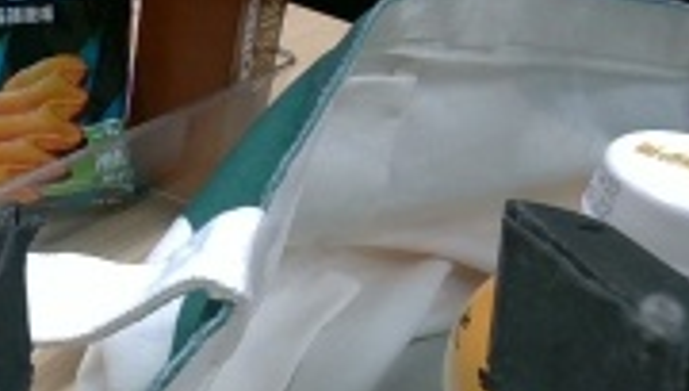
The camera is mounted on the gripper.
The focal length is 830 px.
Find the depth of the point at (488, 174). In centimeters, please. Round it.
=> Maybe 33 centimeters.
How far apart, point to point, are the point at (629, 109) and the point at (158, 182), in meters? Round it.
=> 0.20 meters or so.
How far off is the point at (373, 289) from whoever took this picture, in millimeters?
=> Depth: 349 millimeters.
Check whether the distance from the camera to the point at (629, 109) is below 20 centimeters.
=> no
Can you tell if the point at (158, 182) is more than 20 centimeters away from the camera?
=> yes
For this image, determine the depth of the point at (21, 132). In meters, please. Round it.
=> 0.33 meters from the camera.
